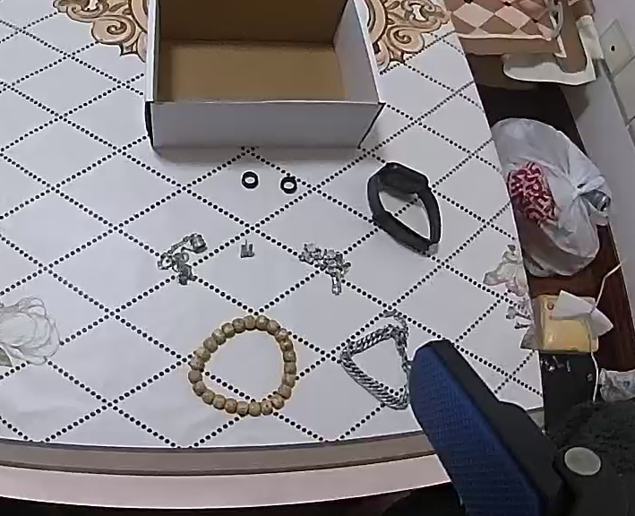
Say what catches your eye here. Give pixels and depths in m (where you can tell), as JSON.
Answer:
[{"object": "black wristband", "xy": [403, 204], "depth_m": 0.467}, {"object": "patterned table", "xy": [14, 201], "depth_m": 0.388}, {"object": "open cardboard box", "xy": [261, 121], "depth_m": 0.415}, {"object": "wooden bead bracelet", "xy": [244, 376]}, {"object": "plastic bag", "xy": [547, 201], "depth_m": 0.841}, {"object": "silver chain bracelet", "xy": [379, 362]}]

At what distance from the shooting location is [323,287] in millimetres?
429

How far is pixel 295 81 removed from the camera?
0.479 metres

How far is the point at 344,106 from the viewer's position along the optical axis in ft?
1.332

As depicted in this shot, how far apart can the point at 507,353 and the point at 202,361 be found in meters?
0.253

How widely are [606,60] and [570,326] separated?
488 millimetres

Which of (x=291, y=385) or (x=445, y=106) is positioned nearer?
(x=291, y=385)

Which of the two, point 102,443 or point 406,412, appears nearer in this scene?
point 102,443

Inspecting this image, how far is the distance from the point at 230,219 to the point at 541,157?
0.688 m

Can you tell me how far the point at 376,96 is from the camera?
0.415 meters

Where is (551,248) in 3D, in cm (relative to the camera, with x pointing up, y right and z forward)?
(0.5, 41.7, 91.4)

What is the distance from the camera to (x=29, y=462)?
337mm

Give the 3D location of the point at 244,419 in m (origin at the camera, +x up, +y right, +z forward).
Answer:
(-0.117, -0.048, 0.385)

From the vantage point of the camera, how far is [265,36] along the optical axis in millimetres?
479

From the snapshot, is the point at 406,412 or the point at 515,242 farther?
the point at 515,242

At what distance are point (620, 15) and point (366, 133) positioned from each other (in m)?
0.743

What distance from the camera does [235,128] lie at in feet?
1.376

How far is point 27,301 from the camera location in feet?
1.211
